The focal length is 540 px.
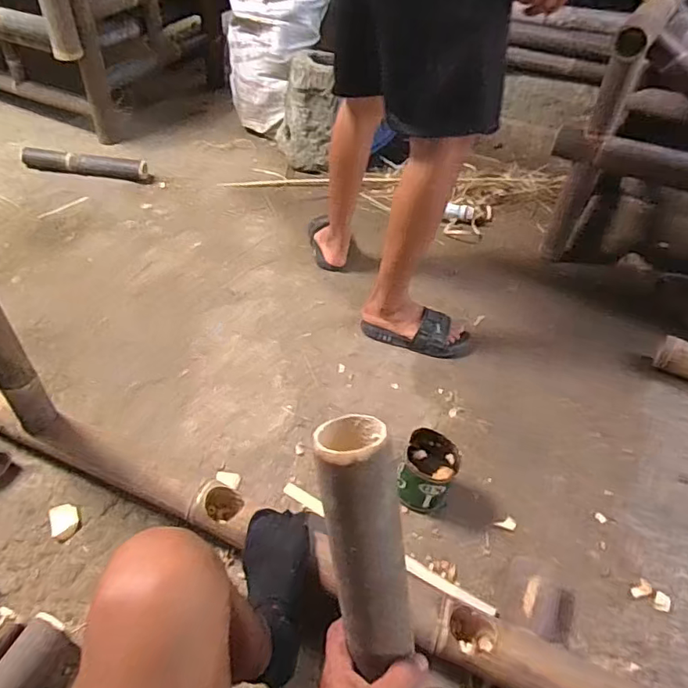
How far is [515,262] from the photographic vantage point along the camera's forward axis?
1573 mm

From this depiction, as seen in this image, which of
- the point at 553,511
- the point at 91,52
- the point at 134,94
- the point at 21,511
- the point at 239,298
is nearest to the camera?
the point at 21,511

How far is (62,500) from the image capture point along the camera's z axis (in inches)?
36.73

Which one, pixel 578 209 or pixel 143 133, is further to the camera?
pixel 143 133

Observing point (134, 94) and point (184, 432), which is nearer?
point (184, 432)

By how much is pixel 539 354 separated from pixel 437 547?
56.4 cm

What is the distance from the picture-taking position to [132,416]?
3.541 feet

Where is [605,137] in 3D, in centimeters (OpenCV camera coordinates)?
(64.4, -51.4, 136.7)

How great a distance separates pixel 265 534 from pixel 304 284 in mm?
795

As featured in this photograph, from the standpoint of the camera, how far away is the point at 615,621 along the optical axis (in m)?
0.889

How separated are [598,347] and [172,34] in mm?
1912

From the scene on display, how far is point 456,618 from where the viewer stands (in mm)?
791

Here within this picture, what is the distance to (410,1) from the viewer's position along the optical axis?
0.849 meters

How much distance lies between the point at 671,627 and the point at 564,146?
1.075 meters

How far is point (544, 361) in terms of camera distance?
1285mm

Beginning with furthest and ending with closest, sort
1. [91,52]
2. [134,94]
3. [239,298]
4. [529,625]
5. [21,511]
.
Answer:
[134,94], [91,52], [239,298], [21,511], [529,625]

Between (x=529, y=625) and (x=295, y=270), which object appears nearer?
(x=529, y=625)

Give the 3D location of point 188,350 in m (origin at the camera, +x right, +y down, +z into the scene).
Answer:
(-0.362, 0.014, 1.234)

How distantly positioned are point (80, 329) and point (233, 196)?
0.702 m

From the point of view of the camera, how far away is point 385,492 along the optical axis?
418mm

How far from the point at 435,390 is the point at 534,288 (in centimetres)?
49.3

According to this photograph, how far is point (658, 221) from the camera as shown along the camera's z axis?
1808 mm

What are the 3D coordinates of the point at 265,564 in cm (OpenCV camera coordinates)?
(-11.4, 31.2, 77.1)
